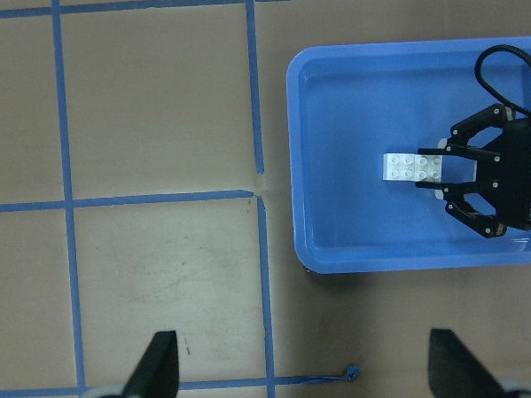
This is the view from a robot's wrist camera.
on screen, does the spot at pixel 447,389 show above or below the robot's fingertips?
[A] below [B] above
A
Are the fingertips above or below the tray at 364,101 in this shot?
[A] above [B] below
B
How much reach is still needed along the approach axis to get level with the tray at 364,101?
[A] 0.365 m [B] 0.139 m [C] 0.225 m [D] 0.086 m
A
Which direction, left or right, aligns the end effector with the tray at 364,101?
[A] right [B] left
A
